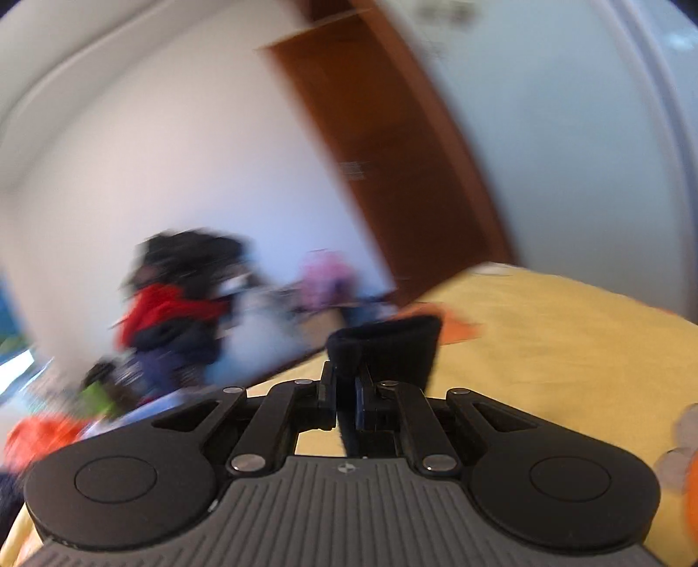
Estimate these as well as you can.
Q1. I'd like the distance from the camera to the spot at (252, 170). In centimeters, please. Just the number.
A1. 204

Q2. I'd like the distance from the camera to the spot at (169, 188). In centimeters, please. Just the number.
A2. 201

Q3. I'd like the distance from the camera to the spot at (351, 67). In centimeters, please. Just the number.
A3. 190

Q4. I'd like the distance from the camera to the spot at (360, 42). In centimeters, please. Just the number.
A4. 186

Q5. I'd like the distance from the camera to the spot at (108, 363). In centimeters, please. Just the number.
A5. 218

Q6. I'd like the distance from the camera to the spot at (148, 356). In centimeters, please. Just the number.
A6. 143

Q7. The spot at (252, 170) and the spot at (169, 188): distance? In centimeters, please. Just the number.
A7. 64

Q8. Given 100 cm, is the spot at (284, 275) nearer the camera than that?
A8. No.

